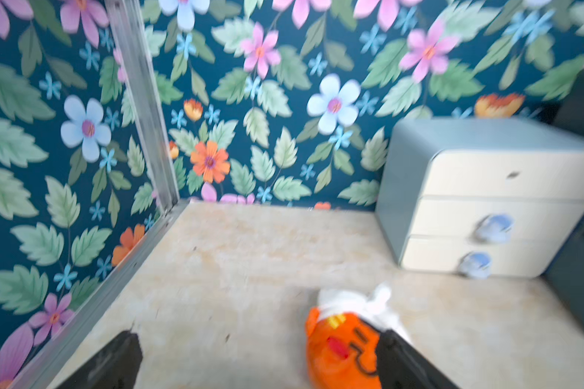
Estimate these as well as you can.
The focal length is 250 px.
### sideways offset the drawer located at 556,175 vs gripper
Roughly is fine. Tell me briefly.
0.31 m right, approximately.

### How far forward until the jaws are level with the drawer located at 556,175? Roughly is fine. Tell me briefly.
Looks like 0.18 m.

